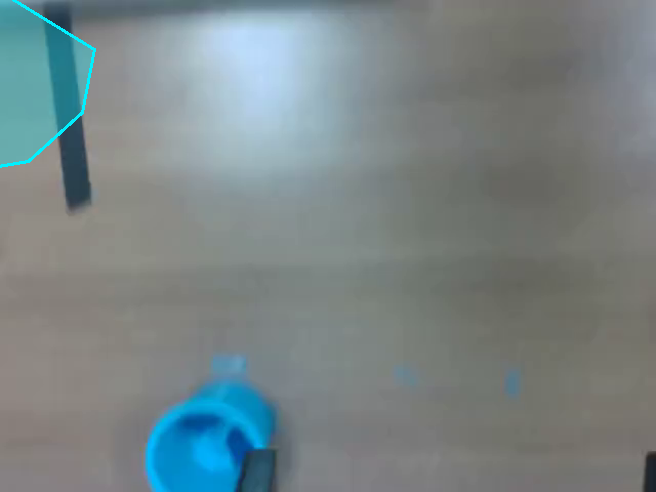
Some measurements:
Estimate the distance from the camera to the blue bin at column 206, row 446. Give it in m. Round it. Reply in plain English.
In camera coordinates, the blue bin at column 206, row 446 has a depth of 0.58 m.
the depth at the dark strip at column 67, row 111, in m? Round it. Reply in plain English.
Judging by eye, the dark strip at column 67, row 111 is 0.54 m from the camera.
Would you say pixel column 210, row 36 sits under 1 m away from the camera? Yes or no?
Yes
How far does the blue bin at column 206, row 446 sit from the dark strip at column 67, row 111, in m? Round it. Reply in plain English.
Measured in 3D, the distance from the dark strip at column 67, row 111 to the blue bin at column 206, row 446 is 0.32 m.
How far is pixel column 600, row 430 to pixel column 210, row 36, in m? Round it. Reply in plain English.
distance from pixel column 600, row 430 to pixel column 210, row 36 is roughly 0.48 m
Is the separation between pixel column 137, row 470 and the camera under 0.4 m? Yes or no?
No
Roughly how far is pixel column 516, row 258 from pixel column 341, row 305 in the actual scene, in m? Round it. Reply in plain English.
The distance of pixel column 516, row 258 from pixel column 341, row 305 is about 0.15 m.
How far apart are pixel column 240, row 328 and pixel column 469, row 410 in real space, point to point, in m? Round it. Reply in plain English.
The distance of pixel column 240, row 328 from pixel column 469, row 410 is about 0.22 m.
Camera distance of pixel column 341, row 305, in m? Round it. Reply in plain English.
From the lens, pixel column 341, row 305 is about 0.55 m away.
